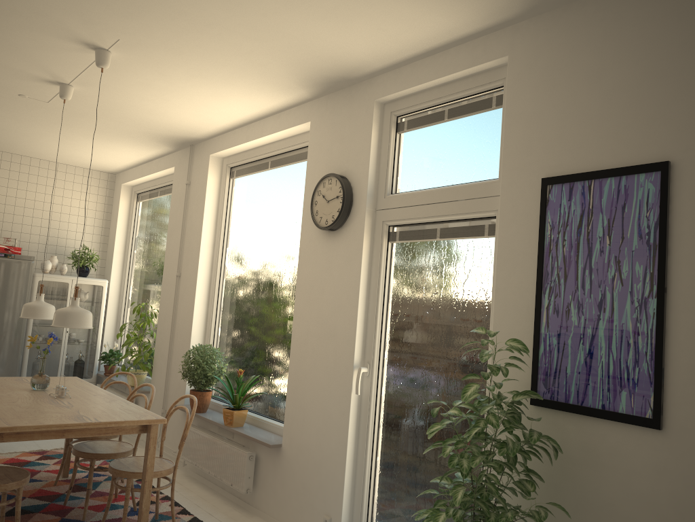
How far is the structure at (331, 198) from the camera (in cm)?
387.4
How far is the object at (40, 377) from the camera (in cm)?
405.0
